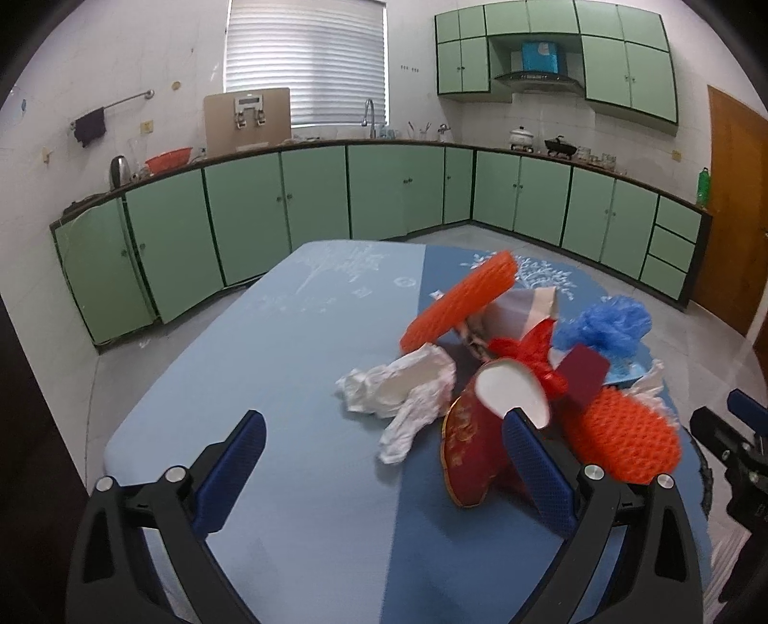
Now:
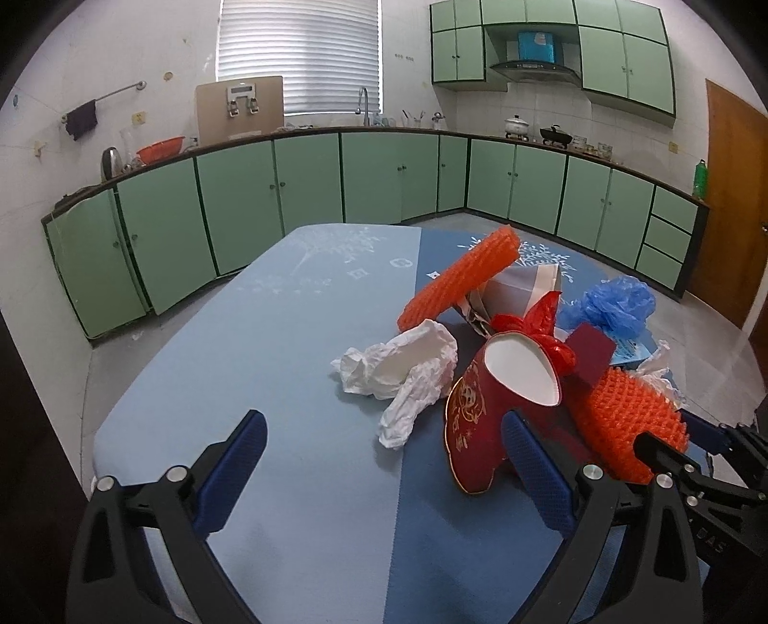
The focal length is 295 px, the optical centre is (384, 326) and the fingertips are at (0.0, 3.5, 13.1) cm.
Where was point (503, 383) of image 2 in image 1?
[494, 408]
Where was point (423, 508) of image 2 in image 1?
[419, 519]
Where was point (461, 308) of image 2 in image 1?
[460, 332]
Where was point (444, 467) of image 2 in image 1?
[440, 482]
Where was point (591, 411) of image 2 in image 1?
[585, 429]
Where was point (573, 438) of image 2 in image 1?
[568, 451]
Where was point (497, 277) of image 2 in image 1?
[495, 301]
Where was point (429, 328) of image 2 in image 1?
[428, 352]
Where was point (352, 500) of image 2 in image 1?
[352, 511]
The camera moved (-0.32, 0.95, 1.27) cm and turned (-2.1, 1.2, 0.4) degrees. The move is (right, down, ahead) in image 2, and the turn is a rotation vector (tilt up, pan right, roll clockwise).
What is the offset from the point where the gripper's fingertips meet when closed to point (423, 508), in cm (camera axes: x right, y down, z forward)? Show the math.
Match in image 1: (419, 519)
Lens distortion: too large to triangulate
Depth ≈ 15.4 cm
Right of the camera ≈ 2.3 cm
Down from the camera ≈ 11.0 cm
From the fingertips = (right, down, depth) - fingertips = (2.3, 11.0, 15.4) - (0.0, 3.5, 13.1) = (2.3, 7.5, 2.3) cm
Between the fingers? no
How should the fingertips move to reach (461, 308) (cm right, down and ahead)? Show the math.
Match in image 1: (460, 332)
Lens distortion: small
With the camera's turn undone = (460, 332) rotated by (2.1, -1.2, -0.4) degrees = (453, 321)
Disparity in y = 321 - 308 = 13 px
Pixels from centre = 321 - 326 = -5 px
Depth = (focal length · move down - pixels from centre · move ahead) / disparity = (295 · 0.95 - (-5) · 1.27) / 13 = (280.25 - (-6.35)) / 13 = 286.6 / 13 = 22.0 cm
Right of the camera ≈ 5.9 cm
Down from the camera ≈ -1.4 cm
From the fingertips = (right, down, depth) - fingertips = (5.9, -1.4, 22.0) - (0.0, 3.5, 13.1) = (5.9, -4.9, 8.9) cm
Between the fingers? no
